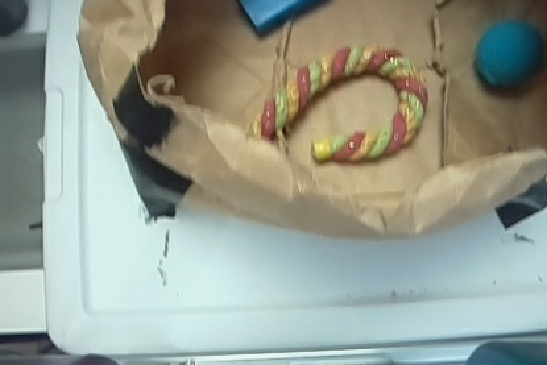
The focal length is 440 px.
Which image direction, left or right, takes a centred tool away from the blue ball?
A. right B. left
B.
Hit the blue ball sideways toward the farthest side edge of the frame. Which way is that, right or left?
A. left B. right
A.
